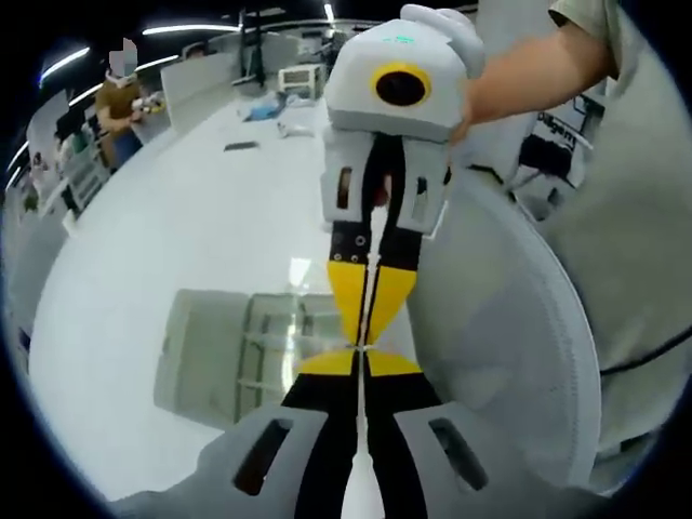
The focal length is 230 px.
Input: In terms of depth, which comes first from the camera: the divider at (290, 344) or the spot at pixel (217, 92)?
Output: the divider at (290, 344)
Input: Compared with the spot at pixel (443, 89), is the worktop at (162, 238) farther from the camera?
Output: yes
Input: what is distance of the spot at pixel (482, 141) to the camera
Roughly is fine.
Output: 204 centimetres
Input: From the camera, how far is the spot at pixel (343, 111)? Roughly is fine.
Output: 11 centimetres
